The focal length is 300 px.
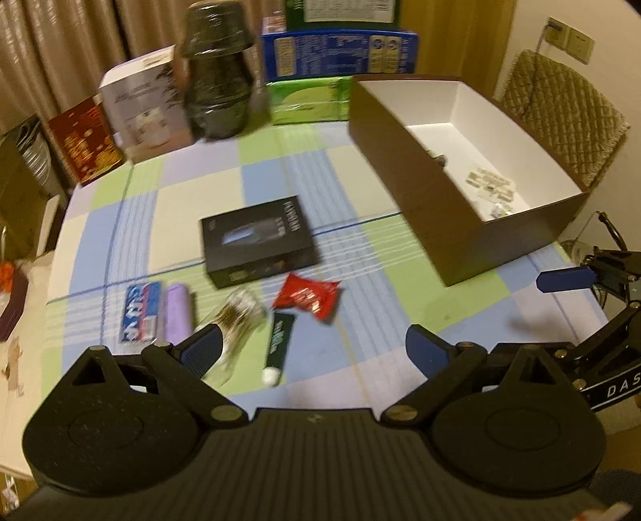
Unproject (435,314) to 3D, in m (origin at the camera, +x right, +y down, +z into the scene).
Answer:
(0.138, 0.067, 0.317)

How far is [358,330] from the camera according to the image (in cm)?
31.0

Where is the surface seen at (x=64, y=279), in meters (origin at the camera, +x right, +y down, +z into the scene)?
(-0.389, 0.038, 0.342)

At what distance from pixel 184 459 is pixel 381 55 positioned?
1.918 feet

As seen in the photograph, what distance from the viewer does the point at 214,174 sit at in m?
0.464

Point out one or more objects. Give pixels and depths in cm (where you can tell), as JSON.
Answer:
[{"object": "green pack", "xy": [309, 98], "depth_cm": 49.9}, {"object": "crumpled clear wrapper", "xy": [236, 317]}, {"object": "red snack packet", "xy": [309, 297], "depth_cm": 30.6}, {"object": "blue carton", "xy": [341, 52], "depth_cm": 43.4}, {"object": "checked tablecloth", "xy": [345, 192], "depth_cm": 43.2}, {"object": "purple cylinder", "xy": [178, 313], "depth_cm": 29.6}]

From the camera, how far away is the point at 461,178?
453 millimetres

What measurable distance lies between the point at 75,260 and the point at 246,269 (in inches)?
12.09

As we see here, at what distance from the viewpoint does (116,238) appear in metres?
0.387

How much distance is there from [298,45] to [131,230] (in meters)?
0.406

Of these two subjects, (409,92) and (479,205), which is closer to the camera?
(479,205)

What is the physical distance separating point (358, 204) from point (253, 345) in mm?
241

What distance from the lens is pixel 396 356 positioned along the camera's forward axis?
290mm

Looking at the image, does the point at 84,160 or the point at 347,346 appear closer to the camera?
the point at 347,346

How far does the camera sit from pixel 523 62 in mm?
599

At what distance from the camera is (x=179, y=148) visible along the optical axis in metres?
0.509

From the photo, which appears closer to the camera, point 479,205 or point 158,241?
point 158,241

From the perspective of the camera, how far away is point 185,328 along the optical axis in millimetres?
290
